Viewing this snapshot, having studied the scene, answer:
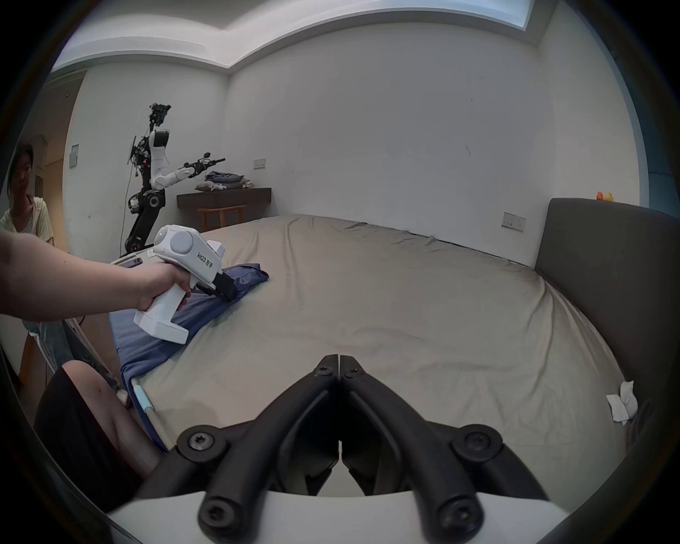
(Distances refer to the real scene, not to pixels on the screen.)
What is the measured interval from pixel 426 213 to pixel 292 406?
4.600 feet

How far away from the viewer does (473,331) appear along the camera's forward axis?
38.6 centimetres

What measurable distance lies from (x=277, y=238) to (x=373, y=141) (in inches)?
38.28

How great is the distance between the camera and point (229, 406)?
20.5 centimetres

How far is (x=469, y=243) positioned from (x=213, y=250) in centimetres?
140.8

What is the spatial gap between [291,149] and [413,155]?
1.032 meters

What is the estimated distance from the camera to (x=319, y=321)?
40.0cm

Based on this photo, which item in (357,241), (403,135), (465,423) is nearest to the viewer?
(465,423)

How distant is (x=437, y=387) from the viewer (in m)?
0.257

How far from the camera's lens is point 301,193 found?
5.318ft

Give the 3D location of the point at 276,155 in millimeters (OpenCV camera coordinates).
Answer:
(-587, -1077, 1600)

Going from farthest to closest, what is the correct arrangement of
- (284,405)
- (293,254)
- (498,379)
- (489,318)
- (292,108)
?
(292,108) > (293,254) > (489,318) > (498,379) > (284,405)

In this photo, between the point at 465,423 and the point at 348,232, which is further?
the point at 348,232

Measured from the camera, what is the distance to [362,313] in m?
0.438

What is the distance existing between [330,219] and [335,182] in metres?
0.294

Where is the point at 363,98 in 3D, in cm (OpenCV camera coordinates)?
(17.7, -128.8, 111.7)

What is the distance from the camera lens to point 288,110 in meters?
1.389

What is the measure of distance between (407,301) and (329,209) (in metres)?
1.237

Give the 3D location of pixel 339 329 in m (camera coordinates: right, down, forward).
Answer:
(-0.001, 0.112, 0.384)

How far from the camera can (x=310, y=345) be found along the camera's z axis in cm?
33.8

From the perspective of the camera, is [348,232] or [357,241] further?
[348,232]

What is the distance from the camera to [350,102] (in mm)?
1170

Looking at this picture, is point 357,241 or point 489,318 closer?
point 489,318
